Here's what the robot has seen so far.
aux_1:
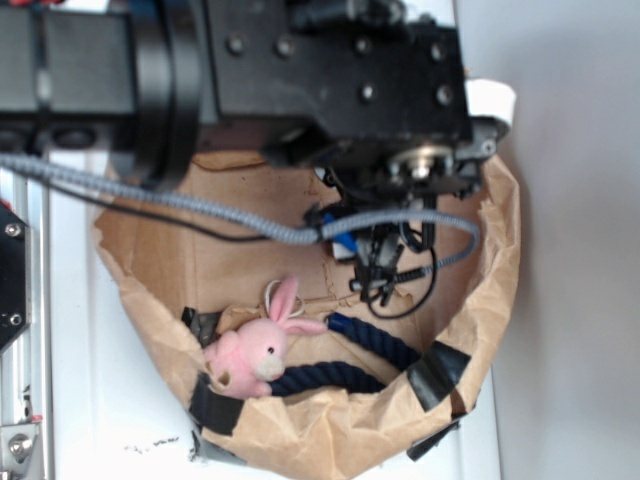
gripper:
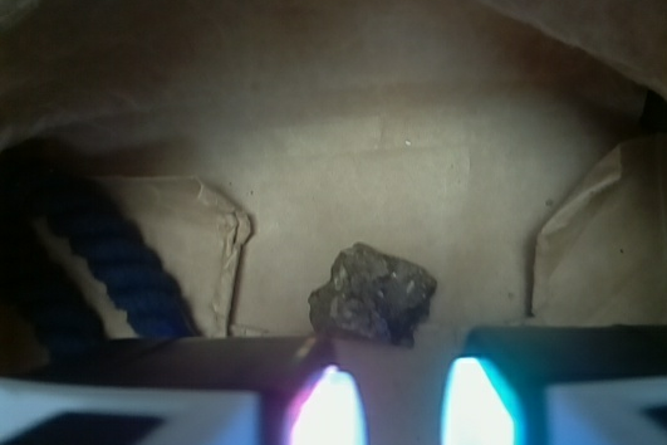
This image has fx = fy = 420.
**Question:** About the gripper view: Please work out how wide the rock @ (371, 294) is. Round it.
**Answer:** 4 centimetres wide.

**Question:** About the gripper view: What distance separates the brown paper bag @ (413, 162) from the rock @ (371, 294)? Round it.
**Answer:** Estimated: 5 centimetres.

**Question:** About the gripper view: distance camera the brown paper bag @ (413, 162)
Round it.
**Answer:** Maybe 14 centimetres.

